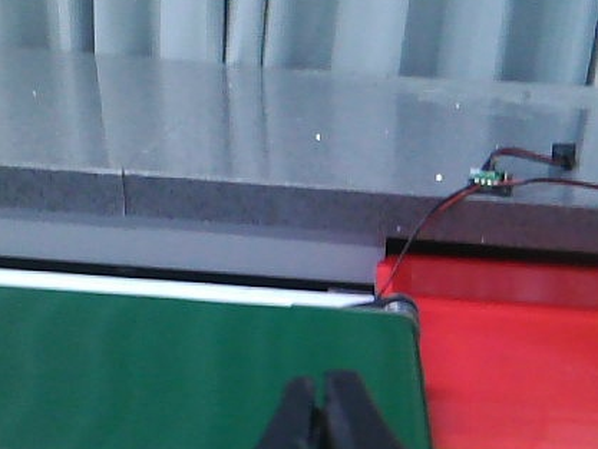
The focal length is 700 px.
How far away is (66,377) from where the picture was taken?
1.154 feet

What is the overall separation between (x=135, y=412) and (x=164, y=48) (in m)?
0.917

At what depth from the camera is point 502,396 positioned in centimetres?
46.6

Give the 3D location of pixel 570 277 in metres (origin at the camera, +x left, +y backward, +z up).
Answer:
(-0.224, -0.580, -0.044)

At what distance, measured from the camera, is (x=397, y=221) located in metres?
0.573

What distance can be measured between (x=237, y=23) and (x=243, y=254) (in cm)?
61.6

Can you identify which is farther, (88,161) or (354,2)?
(354,2)

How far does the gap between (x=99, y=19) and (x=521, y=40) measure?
2.218ft

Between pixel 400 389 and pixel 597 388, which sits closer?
pixel 400 389

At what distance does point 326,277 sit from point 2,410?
1.086ft

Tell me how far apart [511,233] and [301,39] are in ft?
2.203

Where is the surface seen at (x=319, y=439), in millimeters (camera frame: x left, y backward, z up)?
(-3, -91, -28)

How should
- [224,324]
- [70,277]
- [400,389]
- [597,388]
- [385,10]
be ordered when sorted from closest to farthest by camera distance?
[400,389] < [224,324] < [597,388] < [70,277] < [385,10]

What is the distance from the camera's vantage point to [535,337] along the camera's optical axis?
0.544 m

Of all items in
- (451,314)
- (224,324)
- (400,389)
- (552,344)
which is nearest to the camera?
(400,389)

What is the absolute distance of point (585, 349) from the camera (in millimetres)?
530

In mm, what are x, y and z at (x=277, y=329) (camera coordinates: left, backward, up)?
(12, -402, -60)

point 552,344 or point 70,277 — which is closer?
point 552,344

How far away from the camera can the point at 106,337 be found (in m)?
0.388

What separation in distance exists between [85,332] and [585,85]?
100.6 cm

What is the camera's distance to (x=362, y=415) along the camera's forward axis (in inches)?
3.78

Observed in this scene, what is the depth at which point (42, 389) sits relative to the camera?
34.2 centimetres

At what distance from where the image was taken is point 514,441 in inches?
16.61
